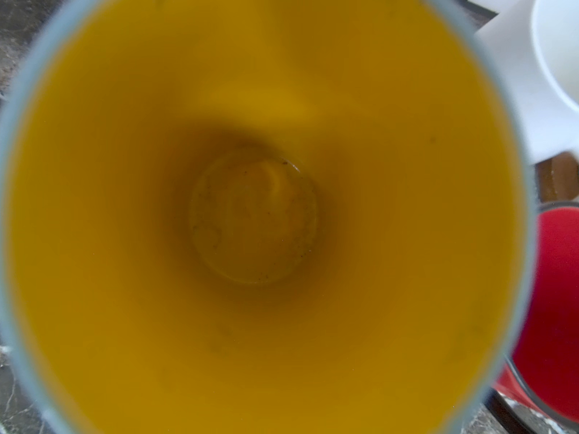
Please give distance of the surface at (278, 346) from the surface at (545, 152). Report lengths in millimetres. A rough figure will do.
187 millimetres
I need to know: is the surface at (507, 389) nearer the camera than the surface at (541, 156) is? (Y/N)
Y
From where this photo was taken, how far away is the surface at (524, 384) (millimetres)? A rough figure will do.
106 millimetres
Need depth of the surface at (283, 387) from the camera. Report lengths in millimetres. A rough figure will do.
60 millimetres
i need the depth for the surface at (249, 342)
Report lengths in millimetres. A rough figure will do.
78 millimetres
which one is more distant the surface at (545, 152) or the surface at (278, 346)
the surface at (545, 152)
